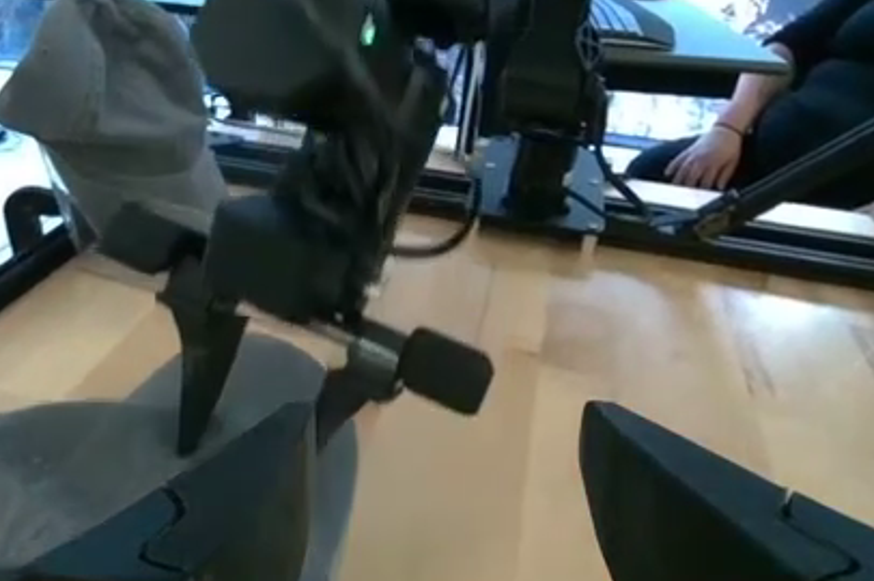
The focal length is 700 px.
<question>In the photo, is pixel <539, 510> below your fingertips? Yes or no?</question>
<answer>Yes.</answer>
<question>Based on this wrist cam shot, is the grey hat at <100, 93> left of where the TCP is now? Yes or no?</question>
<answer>yes</answer>
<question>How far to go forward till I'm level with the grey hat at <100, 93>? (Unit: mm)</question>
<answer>399mm.</answer>
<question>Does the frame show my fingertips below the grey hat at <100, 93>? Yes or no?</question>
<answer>Yes.</answer>
